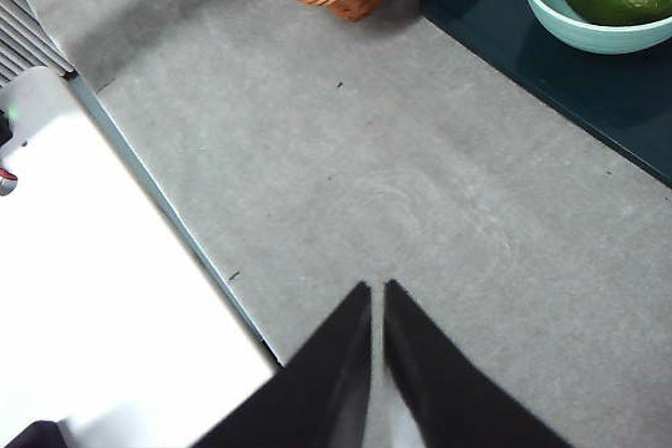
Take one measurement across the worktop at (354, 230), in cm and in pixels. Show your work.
Actual span ≈ 24.1 cm
Opposite edges: (272, 348), (476, 58)
Span in the image = √((476 - 272)² + (348 - 58)²) = 355 px
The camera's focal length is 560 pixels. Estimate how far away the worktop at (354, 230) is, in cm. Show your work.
Distance from the camera = focal length · actual span / span in the image = 560 · 24.1 / 355 = 38.0 cm
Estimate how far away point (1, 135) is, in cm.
47.5
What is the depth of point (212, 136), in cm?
43.2
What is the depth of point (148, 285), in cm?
38.8
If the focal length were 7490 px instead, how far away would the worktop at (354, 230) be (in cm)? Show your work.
Distance from the camera = focal length · actual span / span in the image = 7490 · 24.1 / 355 = 508.5 cm
